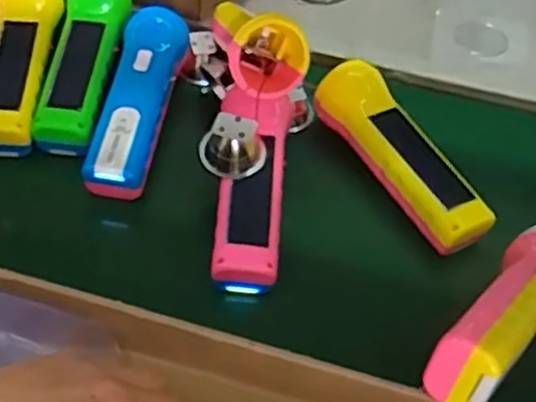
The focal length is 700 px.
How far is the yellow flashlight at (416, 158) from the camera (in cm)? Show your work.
Edges: (331, 71), (471, 244)
Actual size: about 15.6 cm
Apparent size = sqrt((471 - 331)^2 + (244 - 71)^2) = 223 px
Depth = focal length * actual size / apparent size = 700 * 15.6 / 223 = 49.0 cm
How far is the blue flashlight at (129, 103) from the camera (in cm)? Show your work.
Edges: (165, 7), (104, 197)
Actual size: about 14.8 cm
Apparent size = sqrt((165 - 104)^2 + (197 - 7)^2) = 200 px
Depth = focal length * actual size / apparent size = 700 * 14.8 / 200 = 51.8 cm
